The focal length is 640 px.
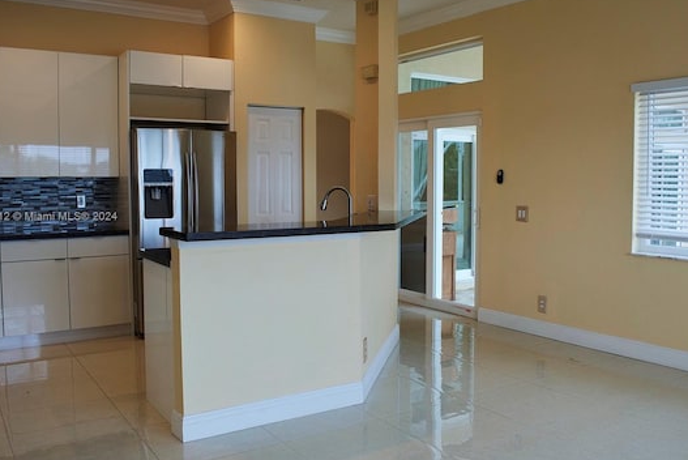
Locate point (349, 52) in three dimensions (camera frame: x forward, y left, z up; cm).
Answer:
(749, -6, 209)

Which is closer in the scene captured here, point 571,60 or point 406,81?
point 571,60

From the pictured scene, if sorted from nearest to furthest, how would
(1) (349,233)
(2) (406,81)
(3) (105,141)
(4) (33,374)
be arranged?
(1) (349,233) → (4) (33,374) → (3) (105,141) → (2) (406,81)

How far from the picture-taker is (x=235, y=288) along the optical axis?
3428 millimetres

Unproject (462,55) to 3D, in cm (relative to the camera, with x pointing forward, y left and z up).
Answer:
(629, -119, 174)

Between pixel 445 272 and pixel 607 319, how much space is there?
6.58 feet

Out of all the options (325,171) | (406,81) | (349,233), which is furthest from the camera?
(325,171)

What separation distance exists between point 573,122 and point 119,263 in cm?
403

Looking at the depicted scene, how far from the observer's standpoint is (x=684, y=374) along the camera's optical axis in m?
4.39

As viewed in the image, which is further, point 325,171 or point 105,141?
point 325,171

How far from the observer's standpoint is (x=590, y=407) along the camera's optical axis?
149 inches

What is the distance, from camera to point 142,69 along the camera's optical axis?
5.64 meters

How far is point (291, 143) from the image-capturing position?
6.50 meters

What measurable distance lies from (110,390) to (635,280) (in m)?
3.81

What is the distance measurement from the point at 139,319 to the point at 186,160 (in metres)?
1.46

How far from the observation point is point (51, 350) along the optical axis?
17.2 ft

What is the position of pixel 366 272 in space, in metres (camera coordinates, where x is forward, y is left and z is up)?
(4.09, -0.14, -0.27)

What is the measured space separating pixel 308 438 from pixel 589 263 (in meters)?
2.88

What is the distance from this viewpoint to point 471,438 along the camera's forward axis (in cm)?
333

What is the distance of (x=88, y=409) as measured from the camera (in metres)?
3.87

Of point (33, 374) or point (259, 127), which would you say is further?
point (259, 127)

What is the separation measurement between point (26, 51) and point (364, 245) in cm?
341

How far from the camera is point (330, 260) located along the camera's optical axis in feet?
12.3
